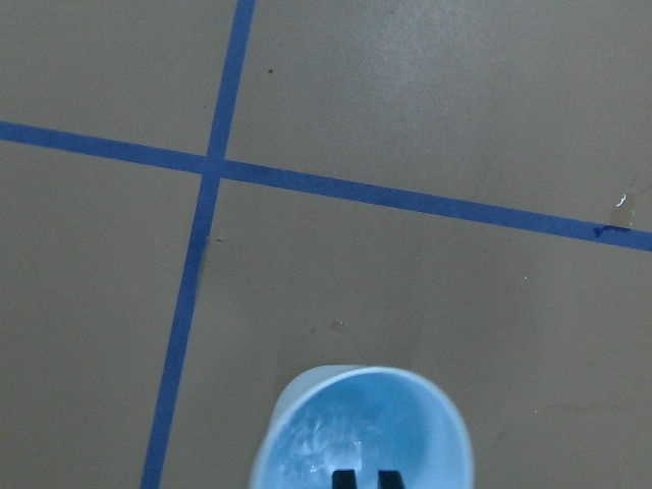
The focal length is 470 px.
Point (636, 395) is how far from the camera?
Somewhere near 25.1 cm.
How far into the scene is point (622, 270), counting from the camera?
Maybe 25.4 cm.
Depth reading at point (312, 154)?
25.5 cm or so.
How far is point (438, 292) located from point (636, 395)?
Somewhere around 11.9 cm.
What depth does the camera see point (368, 358) at?
The depth is 25.0 cm.
Give the depth of point (478, 386) relative to the camera.
Depth: 25.0 cm.
Guess how far point (438, 292) is from the lens.
It's about 25.2 cm away.
please estimate depth for point (94, 304)
Around 25.0 cm.
